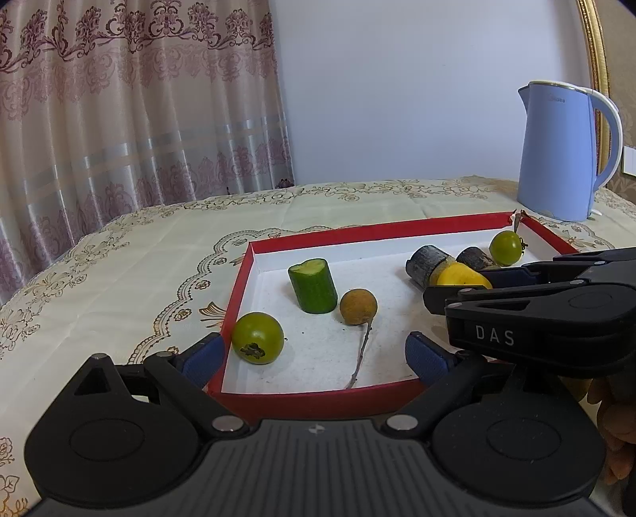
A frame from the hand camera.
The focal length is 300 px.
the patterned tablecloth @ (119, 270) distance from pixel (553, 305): 452 millimetres
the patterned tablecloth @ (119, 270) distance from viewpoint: 352 millimetres
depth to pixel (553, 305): 79 millimetres
